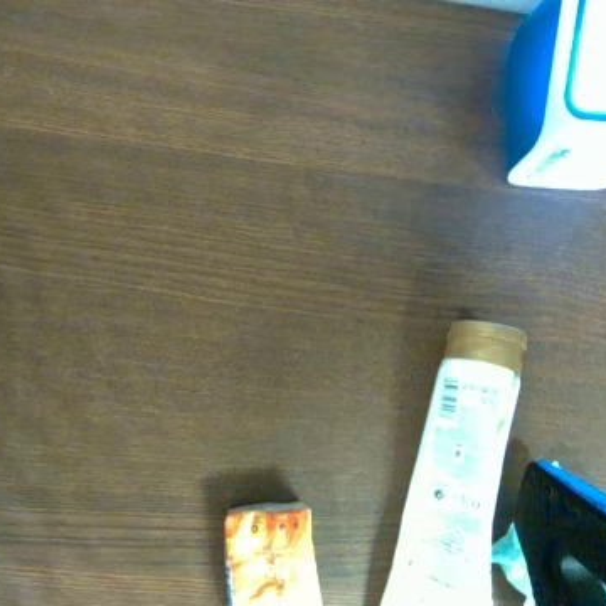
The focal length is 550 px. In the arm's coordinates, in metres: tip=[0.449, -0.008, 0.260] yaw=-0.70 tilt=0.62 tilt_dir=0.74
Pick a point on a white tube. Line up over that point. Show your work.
White tube: pixel (463, 455)
Where the gripper would land: (208, 420)
Offset right in the picture ≈ 0.159 m
Offset up in the picture ≈ -0.018 m
Picture right, in the arm's axes = (cos(yaw), sin(yaw)) = (cos(-0.70), sin(-0.70)) = (0.765, -0.644)
Picture up, in the arm's axes = (-sin(yaw), cos(yaw)) = (0.644, 0.765)
Move = offset right × picture right + offset up × picture up = 0.159 × (0.765, -0.644) + (-0.018) × (0.644, 0.765) = (0.110, -0.116) m
New position = tip + move = (0.449, -0.008) + (0.110, -0.116) = (0.559, -0.124) m
Length of the move = √(0.110² + (-0.116)²) = 0.160 m
Lined up to begin with (within 0.02 m)? 0.160 ≥ 0.02, so no
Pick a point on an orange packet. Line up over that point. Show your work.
Orange packet: pixel (270, 552)
Where the gripper would land: (208, 420)
Offset right in the picture ≈ 0.038 m
Offset up in the picture ≈ -0.076 m
Picture right, in the arm's axes = (cos(yaw), sin(yaw)) = (cos(-0.70), sin(-0.70)) = (0.765, -0.644)
Picture up, in the arm's axes = (-sin(yaw), cos(yaw)) = (0.644, 0.765)
Move = offset right × picture right + offset up × picture up = 0.038 × (0.765, -0.644) + (-0.076) × (0.644, 0.765) = (-0.020, -0.083) m
New position = tip + move = (0.449, -0.008) + (-0.020, -0.083) = (0.429, -0.091) m
Length of the move = √((-0.020)² + (-0.083)²) = 0.085 m
Lined up to begin with (within 0.02 m)? 0.085 ≥ 0.02, so no
